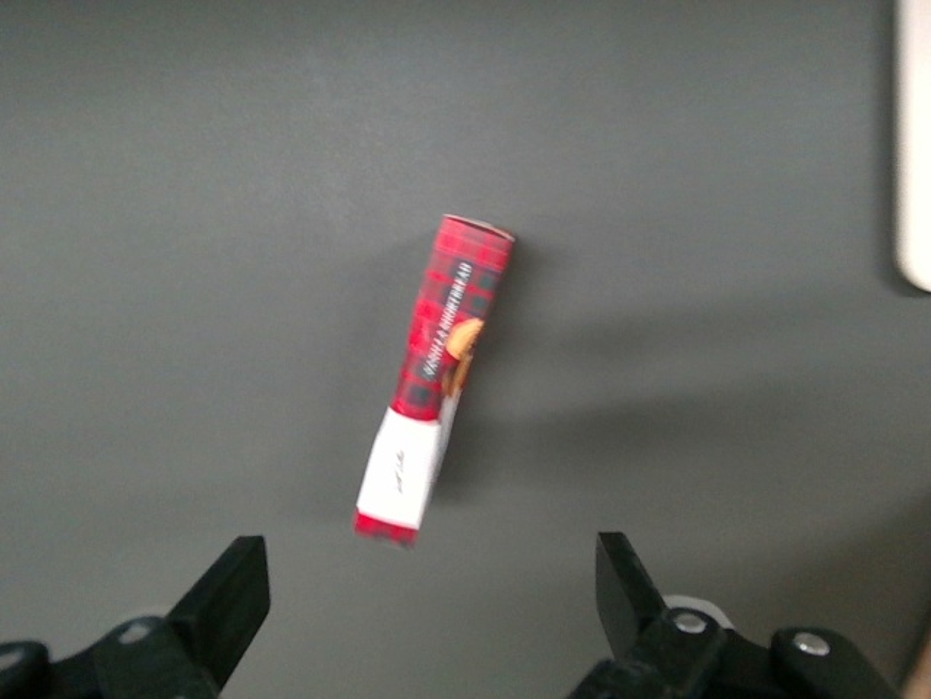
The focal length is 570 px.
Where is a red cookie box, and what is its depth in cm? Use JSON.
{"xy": [445, 350], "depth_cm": 32.9}
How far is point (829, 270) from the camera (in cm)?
40.9
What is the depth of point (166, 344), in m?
0.45
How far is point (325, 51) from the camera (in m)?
0.39
